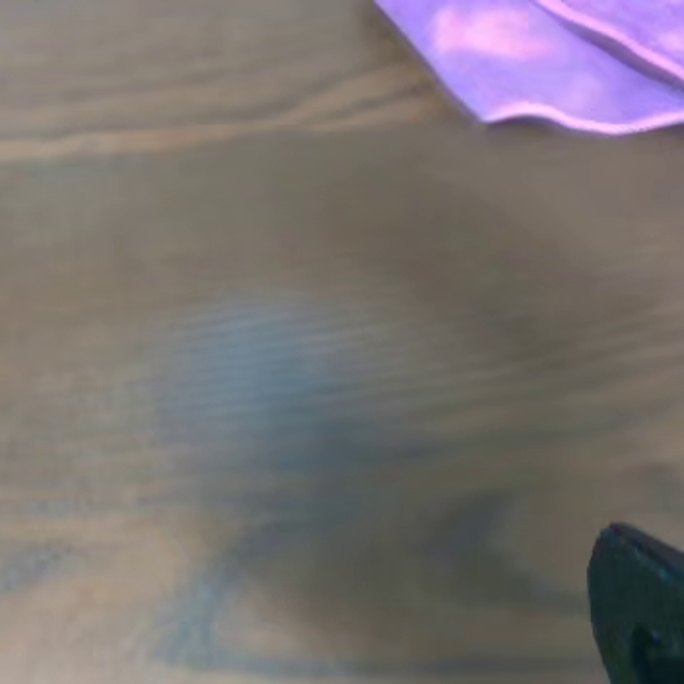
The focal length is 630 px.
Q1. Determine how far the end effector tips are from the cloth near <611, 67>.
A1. About 30.6 centimeters.

